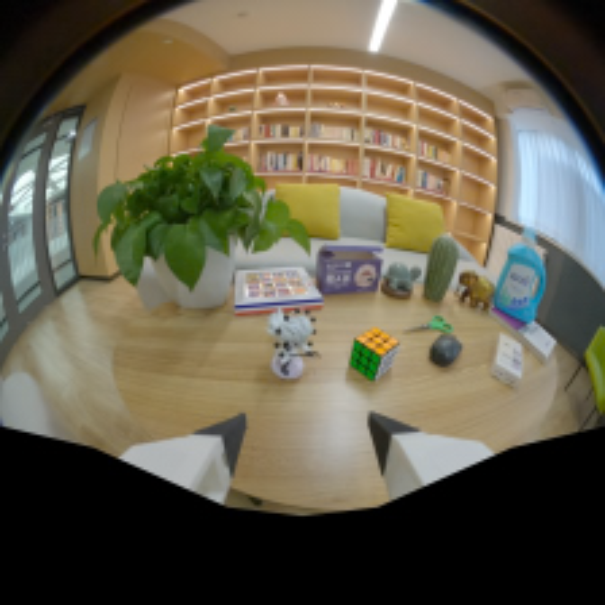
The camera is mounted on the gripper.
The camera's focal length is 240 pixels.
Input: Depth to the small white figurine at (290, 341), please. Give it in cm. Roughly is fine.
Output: 32
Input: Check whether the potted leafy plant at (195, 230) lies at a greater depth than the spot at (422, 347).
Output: No.
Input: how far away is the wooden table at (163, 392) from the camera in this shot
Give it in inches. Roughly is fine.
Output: 11
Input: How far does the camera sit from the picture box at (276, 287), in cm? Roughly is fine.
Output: 54
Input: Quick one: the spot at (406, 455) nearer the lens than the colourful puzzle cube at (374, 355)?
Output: Yes.
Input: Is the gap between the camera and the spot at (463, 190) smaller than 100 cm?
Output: No.
